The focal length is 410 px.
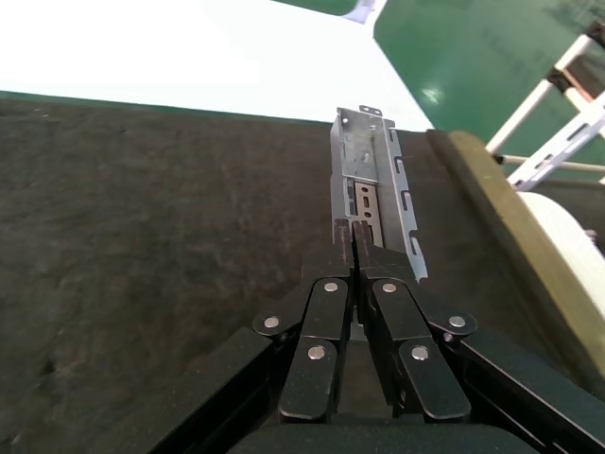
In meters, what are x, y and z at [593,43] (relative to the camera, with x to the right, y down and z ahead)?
(0.700, -0.441, 0.945)

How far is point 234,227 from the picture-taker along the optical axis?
0.256 m

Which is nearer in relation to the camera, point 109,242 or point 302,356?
point 302,356

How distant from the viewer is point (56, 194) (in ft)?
0.733

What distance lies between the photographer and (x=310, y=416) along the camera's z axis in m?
0.075

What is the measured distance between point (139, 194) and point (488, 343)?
20.7cm

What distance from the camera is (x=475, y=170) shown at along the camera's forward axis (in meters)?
0.373

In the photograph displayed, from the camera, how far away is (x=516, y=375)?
0.083 meters

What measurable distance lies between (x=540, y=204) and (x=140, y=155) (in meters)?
0.384

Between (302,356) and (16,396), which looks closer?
(302,356)

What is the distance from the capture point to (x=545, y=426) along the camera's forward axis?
0.077 meters

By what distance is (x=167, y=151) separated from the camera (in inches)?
10.42

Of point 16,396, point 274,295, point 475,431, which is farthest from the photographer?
point 274,295

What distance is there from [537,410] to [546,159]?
0.482 meters

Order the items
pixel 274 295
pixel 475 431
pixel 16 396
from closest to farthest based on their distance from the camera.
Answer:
pixel 475 431 → pixel 16 396 → pixel 274 295

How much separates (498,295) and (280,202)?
18.0 cm

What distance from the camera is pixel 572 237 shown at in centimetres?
39.9

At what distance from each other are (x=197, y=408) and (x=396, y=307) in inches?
2.19

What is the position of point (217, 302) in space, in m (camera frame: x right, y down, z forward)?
(-0.045, 0.041, 0.226)

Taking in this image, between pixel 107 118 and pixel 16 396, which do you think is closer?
pixel 16 396

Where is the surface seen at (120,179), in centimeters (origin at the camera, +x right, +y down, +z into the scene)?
(-10.4, -2.7, 24.2)

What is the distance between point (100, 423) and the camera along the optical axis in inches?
7.02

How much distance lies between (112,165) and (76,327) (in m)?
0.095
